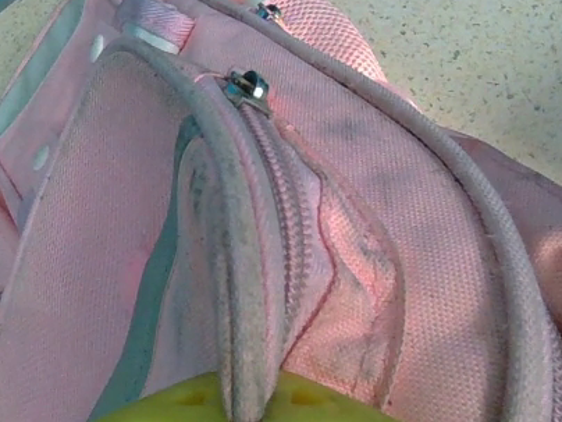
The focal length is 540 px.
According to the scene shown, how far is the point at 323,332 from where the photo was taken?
103 mm

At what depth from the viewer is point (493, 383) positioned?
99mm

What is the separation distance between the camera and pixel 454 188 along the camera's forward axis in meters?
0.118

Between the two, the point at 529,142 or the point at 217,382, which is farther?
the point at 529,142

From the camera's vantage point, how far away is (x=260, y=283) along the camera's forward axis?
8.2 centimetres

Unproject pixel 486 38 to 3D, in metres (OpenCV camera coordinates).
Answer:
(0.135, -0.114, 0.365)

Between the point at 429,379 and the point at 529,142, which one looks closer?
the point at 429,379

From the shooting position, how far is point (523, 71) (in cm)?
35.5

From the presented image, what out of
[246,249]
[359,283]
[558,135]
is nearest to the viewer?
[246,249]

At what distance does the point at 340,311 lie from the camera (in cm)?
10.5

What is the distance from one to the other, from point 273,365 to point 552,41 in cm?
35.4

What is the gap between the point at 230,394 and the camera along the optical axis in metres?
0.078

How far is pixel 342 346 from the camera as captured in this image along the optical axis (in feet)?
0.343

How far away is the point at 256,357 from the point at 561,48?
35.5cm

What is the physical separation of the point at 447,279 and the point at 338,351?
2.5 centimetres

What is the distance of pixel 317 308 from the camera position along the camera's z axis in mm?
102

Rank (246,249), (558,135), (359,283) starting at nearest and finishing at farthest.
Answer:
(246,249)
(359,283)
(558,135)

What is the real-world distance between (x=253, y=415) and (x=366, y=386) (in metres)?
0.037

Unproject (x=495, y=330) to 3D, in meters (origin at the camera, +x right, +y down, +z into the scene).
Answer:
(0.039, 0.022, 0.102)

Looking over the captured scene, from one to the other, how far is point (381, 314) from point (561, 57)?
314 millimetres

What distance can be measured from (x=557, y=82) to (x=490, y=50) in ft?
0.148

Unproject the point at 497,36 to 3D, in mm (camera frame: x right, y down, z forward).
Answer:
(141, -114, 364)
